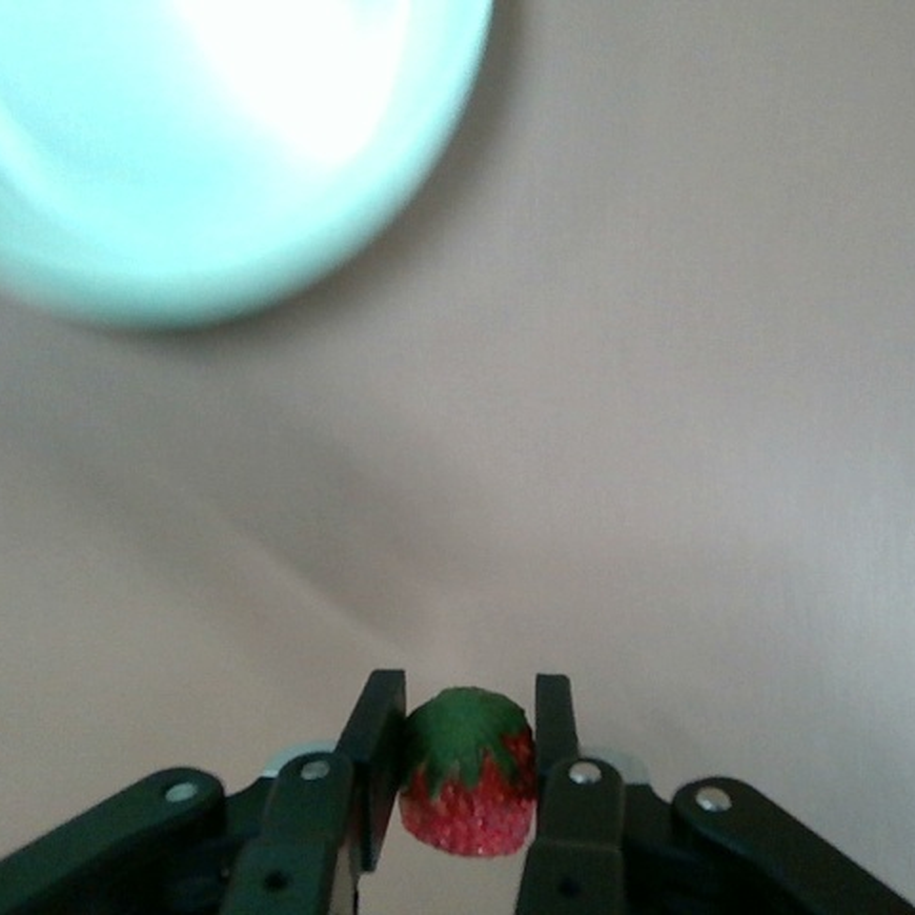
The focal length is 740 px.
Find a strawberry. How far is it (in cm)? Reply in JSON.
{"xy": [466, 782], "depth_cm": 13.1}
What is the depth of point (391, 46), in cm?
21.4
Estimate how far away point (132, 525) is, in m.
0.239
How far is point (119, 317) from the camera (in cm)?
23.0
